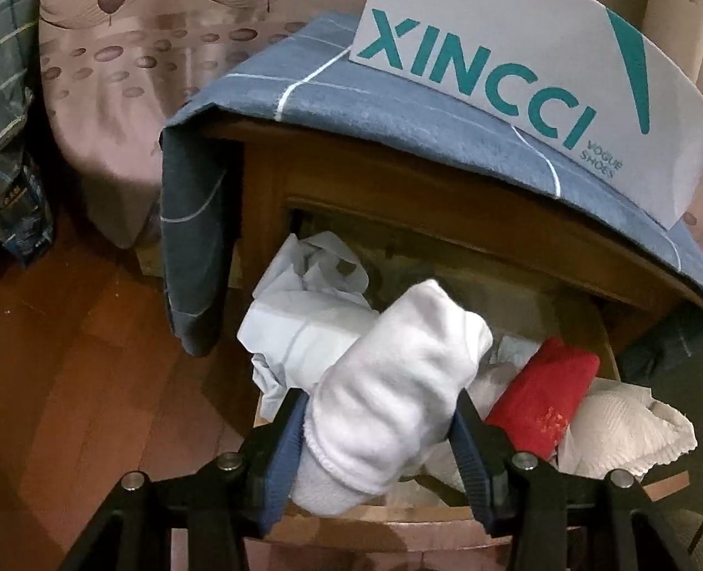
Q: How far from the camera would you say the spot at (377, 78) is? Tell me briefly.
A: Depth: 16.6 cm.
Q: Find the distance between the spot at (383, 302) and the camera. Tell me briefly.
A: Approximately 35.8 cm.
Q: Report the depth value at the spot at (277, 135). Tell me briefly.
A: Around 15.4 cm.
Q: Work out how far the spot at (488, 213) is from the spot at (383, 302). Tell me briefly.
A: About 17.5 cm.
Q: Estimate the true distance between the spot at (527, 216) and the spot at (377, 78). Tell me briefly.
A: That's roughly 12.8 cm.
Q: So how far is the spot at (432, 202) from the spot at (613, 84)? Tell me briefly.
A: roughly 14.6 cm
